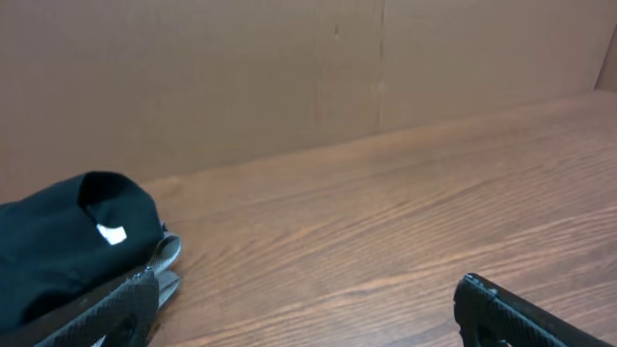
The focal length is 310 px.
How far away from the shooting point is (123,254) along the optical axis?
0.274 metres

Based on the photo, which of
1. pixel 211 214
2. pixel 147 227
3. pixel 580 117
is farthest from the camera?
pixel 580 117

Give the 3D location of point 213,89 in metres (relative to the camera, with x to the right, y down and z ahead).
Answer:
(-0.171, -0.152, 0.558)

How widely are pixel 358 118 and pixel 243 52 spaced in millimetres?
273

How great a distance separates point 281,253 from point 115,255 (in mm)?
189

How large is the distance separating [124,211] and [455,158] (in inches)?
21.24

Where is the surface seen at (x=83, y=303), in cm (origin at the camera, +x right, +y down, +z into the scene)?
(-5.0, 2.8, 6.8)

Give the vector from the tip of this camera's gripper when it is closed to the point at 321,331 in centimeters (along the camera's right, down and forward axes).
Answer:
(1.2, 11.9, 20.8)

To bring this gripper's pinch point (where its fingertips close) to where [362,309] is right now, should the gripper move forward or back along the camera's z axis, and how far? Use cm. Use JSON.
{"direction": "forward", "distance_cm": 22.5}

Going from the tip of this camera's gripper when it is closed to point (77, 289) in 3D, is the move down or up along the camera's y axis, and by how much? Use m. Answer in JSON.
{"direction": "down", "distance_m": 0.053}

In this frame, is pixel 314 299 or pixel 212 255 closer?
pixel 314 299

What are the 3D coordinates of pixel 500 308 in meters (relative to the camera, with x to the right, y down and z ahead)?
(0.046, 0.032, 0.074)

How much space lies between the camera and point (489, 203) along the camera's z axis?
0.456m

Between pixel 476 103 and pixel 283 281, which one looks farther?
pixel 476 103

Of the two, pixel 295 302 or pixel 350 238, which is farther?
pixel 350 238

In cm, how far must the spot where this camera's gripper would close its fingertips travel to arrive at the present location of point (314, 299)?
26.1

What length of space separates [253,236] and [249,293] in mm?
98

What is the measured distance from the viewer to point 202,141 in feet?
1.956

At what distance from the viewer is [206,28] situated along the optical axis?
1.673ft

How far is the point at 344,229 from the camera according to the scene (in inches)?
17.01

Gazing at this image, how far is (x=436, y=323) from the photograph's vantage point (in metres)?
0.300

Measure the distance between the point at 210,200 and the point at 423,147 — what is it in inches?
16.61

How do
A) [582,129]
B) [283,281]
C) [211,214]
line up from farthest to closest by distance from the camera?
[582,129] > [211,214] > [283,281]

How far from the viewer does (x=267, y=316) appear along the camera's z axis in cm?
32.2

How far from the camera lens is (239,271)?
0.380 meters

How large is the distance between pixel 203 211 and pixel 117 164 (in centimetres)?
21.1

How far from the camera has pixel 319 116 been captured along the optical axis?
646 mm
